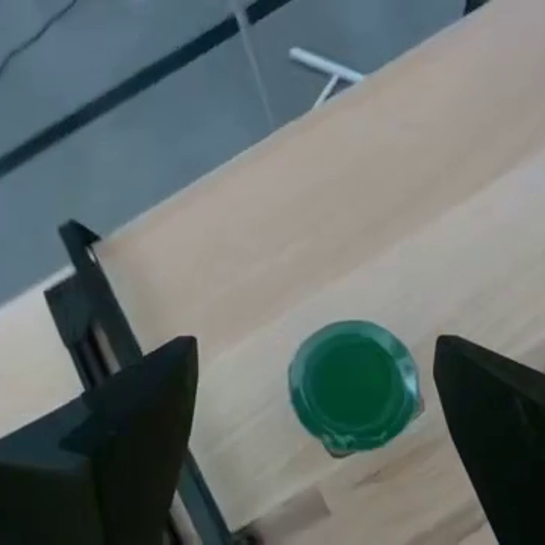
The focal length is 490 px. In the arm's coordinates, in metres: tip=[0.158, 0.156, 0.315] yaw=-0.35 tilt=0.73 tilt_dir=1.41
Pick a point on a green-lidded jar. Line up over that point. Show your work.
Green-lidded jar: at (351, 385)
Where the gripper would land: (339, 396)
Error right in the picture ≈ 0.004 m
Error up in the picture ≈ 0.004 m
Picture right, in the arm's axes = (cos(yaw), sin(yaw)) = (cos(-0.35), sin(-0.35)) = (0.939, -0.343)
Picture up, in the arm's axes = (-sin(yaw), cos(yaw)) = (0.343, 0.939)
Move = error right × picture right + error up × picture up = 0.004 × (0.939, -0.343) + 0.004 × (0.343, 0.939) = (0.005, 0.002) m
Goal = tip + move = (0.158, 0.156) + (0.005, 0.002) = (0.163, 0.158) m
Length of the move = √(0.005² + 0.002²) = 0.005 m
Lined up already (within 0.02 m)? 0.005 < 0.02, so yes
